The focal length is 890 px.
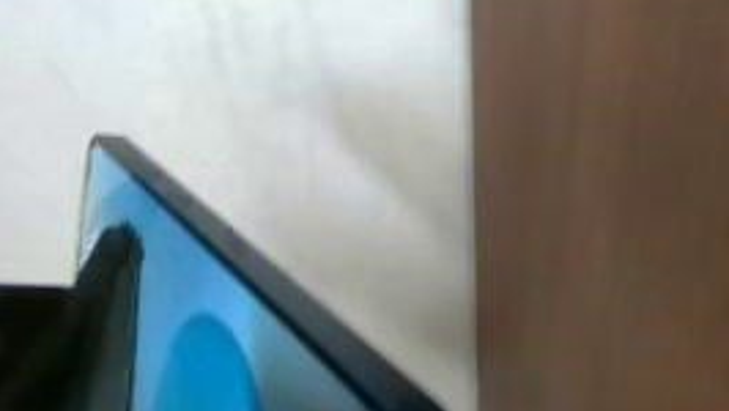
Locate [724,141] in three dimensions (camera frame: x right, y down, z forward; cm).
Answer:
(13.3, -2.4, 33.7)

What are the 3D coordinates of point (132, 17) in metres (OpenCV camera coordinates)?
(-0.114, -0.092, 0.429)

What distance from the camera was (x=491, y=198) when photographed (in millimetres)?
595

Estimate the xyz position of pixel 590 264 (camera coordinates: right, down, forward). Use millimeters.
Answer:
(121, 32, 485)

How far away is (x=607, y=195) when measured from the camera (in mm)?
442

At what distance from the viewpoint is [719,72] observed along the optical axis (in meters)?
0.33

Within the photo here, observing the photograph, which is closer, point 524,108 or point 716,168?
point 716,168

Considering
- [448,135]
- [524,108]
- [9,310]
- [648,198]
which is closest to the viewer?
[9,310]

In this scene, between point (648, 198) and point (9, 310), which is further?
point (648, 198)

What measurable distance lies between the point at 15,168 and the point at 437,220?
28.7 centimetres

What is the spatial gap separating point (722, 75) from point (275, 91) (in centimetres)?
24.6

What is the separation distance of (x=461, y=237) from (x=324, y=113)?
0.573ft

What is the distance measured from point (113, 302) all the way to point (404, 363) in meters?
0.57

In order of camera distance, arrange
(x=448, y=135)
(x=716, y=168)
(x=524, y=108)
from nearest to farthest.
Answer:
1. (x=716, y=168)
2. (x=524, y=108)
3. (x=448, y=135)

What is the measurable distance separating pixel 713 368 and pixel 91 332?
0.998 feet

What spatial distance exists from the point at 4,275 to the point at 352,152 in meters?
0.22

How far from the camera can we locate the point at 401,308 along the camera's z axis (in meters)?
0.68

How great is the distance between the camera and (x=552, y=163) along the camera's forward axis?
486 mm

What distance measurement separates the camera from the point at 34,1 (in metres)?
0.40

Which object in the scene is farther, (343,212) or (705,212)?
(343,212)

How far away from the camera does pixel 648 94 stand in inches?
14.78

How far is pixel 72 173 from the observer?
1.566ft

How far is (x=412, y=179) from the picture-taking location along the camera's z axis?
1.922 feet
